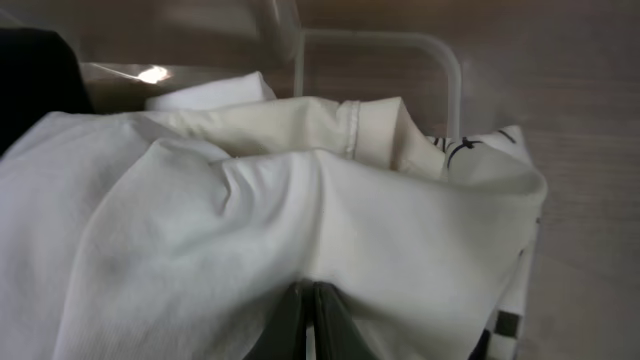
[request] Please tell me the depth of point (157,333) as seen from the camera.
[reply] It's 0.078 meters away.
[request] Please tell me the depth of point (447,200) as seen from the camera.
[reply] It's 0.085 meters away.
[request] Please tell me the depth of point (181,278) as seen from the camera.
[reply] It's 0.081 meters away.
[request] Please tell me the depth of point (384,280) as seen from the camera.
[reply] It's 0.083 meters away.
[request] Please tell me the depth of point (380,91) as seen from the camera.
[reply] It's 0.145 meters away.
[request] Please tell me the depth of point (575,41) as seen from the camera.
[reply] It's 0.148 meters away.
